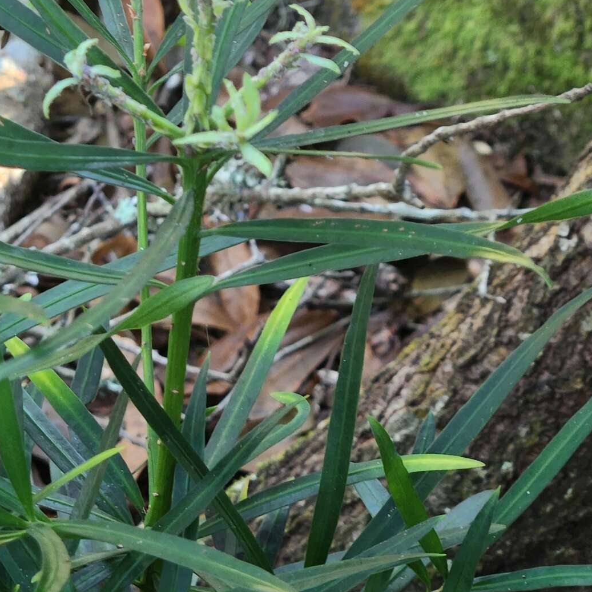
> Teleop here, how wide is the dark green leaf @ (379, 238) so I can set the jaws?
1.1 centimeters.
> Kindly provide the distance between the green stem @ (181, 339) and the dark green leaf @ (379, 238).
7.3 centimeters.
> How long is the dark green leaf @ (379, 238) physically?
10.1 centimeters.
